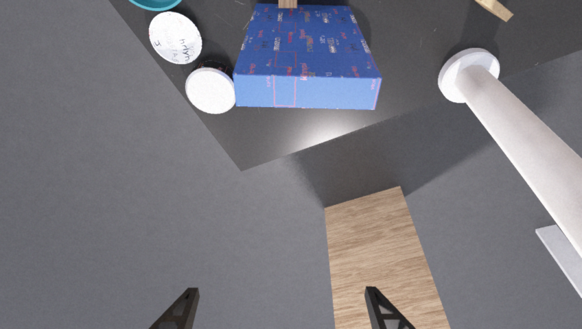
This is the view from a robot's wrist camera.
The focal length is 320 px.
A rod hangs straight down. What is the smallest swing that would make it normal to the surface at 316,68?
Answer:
90°
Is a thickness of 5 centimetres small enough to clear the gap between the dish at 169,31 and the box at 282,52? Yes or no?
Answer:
yes
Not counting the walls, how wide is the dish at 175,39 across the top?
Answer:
8 centimetres
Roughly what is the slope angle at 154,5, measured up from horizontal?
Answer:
82°
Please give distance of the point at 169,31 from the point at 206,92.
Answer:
11 centimetres
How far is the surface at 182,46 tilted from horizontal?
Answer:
0°
